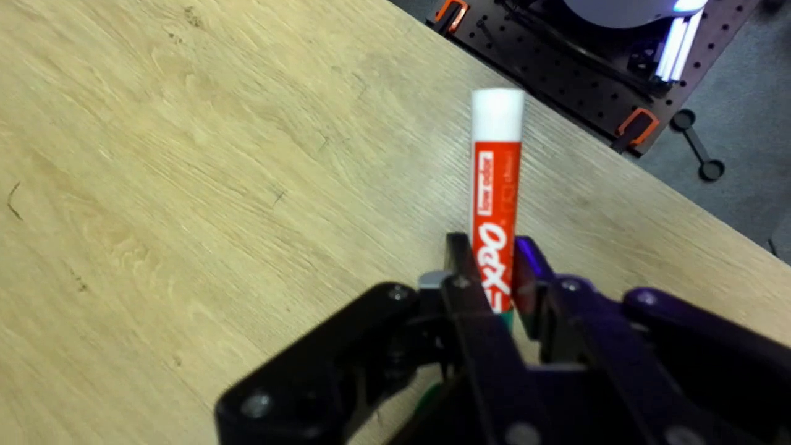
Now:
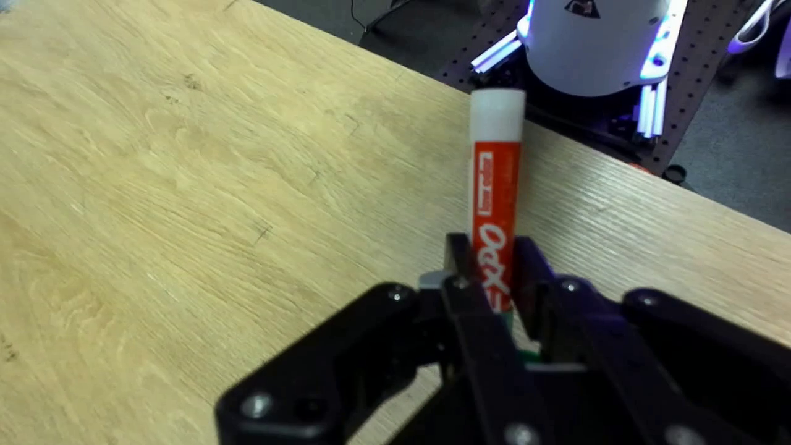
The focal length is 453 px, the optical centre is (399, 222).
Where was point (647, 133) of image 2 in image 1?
[666, 76]
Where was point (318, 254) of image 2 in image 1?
[330, 222]
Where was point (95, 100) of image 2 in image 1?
[97, 32]
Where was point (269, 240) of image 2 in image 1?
[285, 204]
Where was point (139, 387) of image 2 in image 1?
[191, 320]
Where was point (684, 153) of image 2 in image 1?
[700, 95]
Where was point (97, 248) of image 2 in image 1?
[133, 196]
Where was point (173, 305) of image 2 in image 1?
[208, 256]
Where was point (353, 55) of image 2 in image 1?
[360, 0]
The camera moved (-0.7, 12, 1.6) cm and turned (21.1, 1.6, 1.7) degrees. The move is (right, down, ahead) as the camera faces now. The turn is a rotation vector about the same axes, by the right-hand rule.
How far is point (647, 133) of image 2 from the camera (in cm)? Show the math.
Same point in image 1: (666, 76)
Lens distortion: small
With the camera's turn undone = (666, 76) rotated by (-21.1, -1.6, -1.7) degrees = (635, 241)
Parallax in y = 241 - 133 = 108 px
Pixels from centre = 241 - 222 = 19 px
Depth = (focal length · move down - pixels from centre · move ahead) / parallax = (453 · 12 - 19 · 1.6) / 108 = (5436 - 30.4) / 108 = 5405.6 / 108 = 50.1 cm
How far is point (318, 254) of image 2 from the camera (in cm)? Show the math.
Same point in image 1: (330, 222)
Lens distortion: small
With the camera's turn undone = (330, 222) rotated by (-21.1, -1.6, -1.7) degrees = (314, 400)
Parallax in y = 400 - 254 = 146 px
Pixels from centre = 400 - 222 = 178 px
Depth = (focal length · move down - pixels from centre · move ahead) / parallax = (453 · 12 - 178 · 1.6) / 146 = (5436 - 284.8) / 146 = 5151.2 / 146 = 35.3 cm
